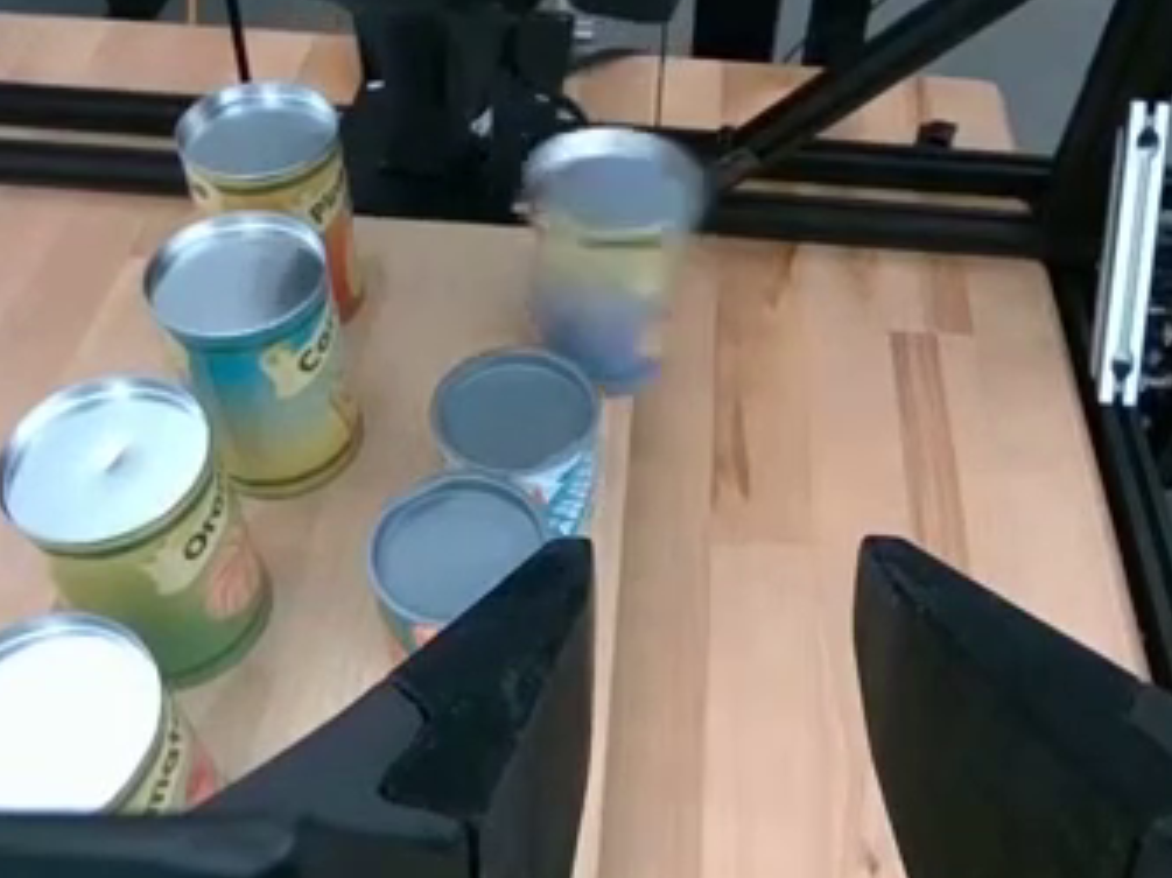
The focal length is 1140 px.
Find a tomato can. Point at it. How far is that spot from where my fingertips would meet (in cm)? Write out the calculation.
Where the fingertips would meet: at (720, 581), depth: about 11.0 cm
Tomato can: at (236, 271), depth: about 42.4 cm
Forward = object depth - fingertip depth = 42.4 - 11.0 = 31.4 cm
Right of the fingertips: about -15.2 cm
Down from the fingertips: about -6.1 cm
Distance = sqrt(forward^2 + right^2 + down^2) = sqrt(31.4^2 + (-15.2)^2 + (-6.1)^2) = 35.4 cm
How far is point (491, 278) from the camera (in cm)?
56.4
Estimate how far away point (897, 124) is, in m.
0.713
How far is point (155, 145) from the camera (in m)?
0.681
